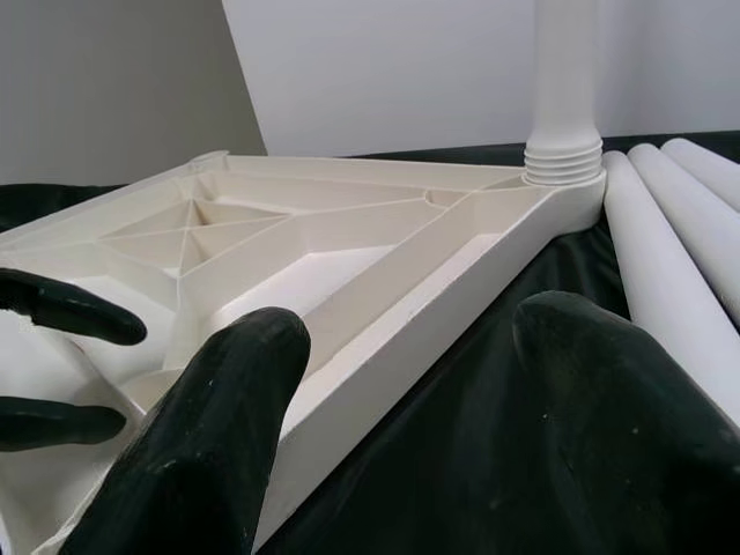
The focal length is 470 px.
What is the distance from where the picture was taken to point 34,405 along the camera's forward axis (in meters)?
0.176

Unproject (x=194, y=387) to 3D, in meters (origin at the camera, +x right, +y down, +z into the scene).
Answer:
(-0.025, 0.016, 0.065)

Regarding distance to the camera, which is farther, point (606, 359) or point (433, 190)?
point (433, 190)

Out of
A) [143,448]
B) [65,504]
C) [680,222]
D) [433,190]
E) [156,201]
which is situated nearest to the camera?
[143,448]

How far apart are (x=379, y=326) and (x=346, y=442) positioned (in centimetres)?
5.9

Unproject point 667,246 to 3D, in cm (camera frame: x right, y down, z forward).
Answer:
(13.5, -1.1, 21.2)

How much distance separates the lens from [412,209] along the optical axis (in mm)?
323

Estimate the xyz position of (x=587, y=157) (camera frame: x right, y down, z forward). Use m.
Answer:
(0.131, -0.069, 0.282)

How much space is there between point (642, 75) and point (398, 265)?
0.369m

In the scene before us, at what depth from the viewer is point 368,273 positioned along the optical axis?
226 mm

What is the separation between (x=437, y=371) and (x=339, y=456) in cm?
5.9

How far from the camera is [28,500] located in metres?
0.170

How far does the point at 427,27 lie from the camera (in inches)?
19.80

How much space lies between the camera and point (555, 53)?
0.268m

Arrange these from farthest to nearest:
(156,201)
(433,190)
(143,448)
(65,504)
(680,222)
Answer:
(156,201), (433,190), (680,222), (65,504), (143,448)

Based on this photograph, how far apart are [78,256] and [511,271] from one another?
34.2 centimetres

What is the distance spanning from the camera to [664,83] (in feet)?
1.455

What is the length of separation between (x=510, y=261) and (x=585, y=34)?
13.6 cm

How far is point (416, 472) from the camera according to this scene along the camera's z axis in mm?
165

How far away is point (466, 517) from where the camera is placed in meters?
0.147

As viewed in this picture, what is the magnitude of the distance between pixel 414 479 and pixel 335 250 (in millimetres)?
195

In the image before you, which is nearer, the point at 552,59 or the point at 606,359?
the point at 606,359

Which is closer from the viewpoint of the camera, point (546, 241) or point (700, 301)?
point (700, 301)
